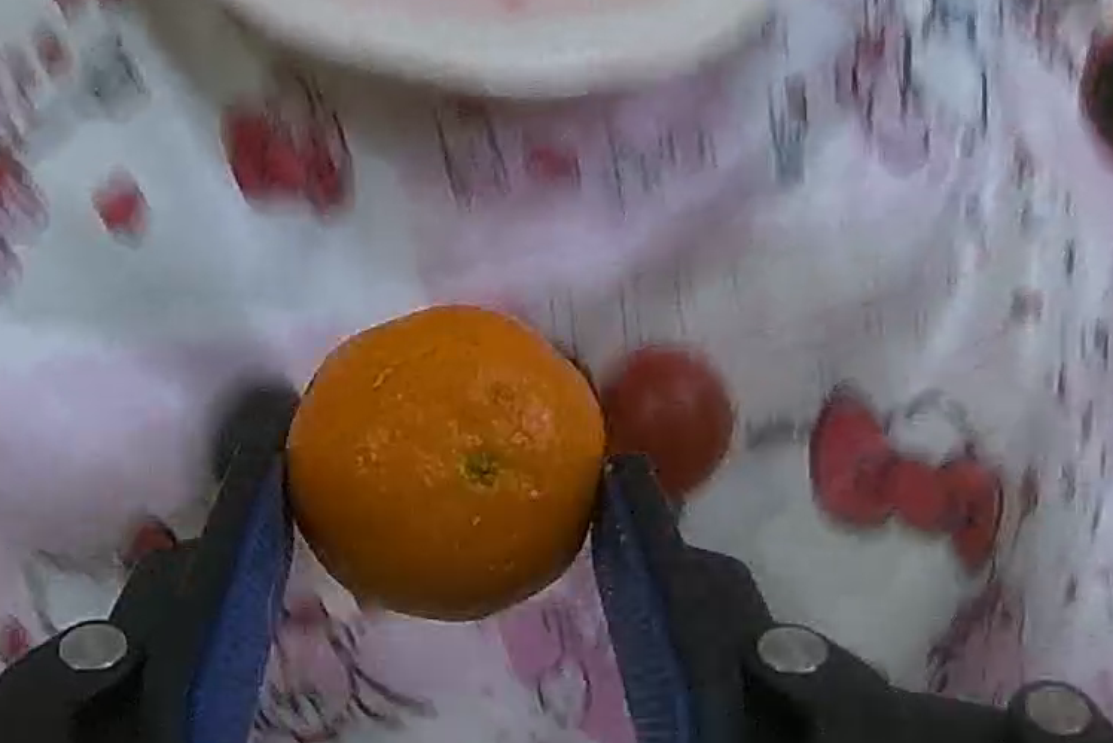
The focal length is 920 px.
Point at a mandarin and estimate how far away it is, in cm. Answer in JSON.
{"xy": [445, 445], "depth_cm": 11.0}
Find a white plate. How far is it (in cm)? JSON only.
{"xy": [561, 36], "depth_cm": 18.7}
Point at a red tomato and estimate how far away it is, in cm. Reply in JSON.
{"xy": [668, 405], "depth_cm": 17.4}
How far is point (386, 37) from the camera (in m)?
0.170
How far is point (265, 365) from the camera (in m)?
0.172
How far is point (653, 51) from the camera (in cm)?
18.4
